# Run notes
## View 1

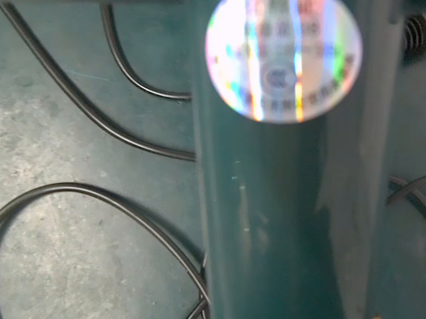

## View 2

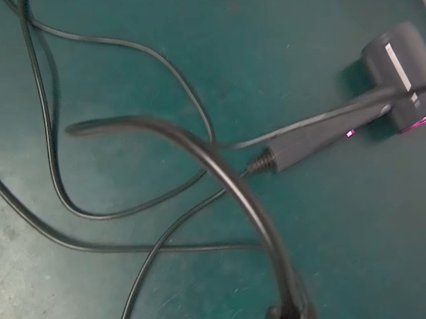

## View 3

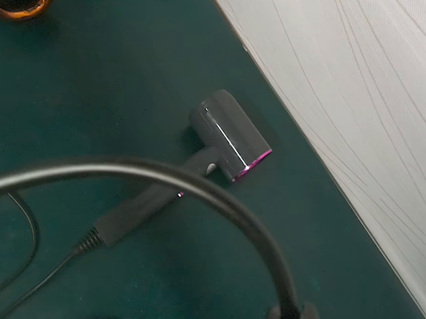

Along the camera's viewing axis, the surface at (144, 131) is 49.6 cm out.
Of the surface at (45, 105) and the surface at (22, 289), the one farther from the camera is the surface at (45, 105).
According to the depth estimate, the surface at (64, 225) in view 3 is 43.2 cm from the camera.
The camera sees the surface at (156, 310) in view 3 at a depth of 42.5 cm.
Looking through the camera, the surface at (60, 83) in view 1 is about 21.1 cm away.
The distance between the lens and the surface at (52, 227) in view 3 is 42.9 cm.
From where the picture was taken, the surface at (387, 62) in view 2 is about 34.6 cm away.
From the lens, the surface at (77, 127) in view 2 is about 35.1 cm away.
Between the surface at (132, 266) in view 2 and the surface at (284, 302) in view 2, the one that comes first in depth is the surface at (284, 302) in view 2.
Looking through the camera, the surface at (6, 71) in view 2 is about 35.6 cm away.
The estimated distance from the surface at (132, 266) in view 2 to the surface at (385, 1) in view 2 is 46.8 cm.
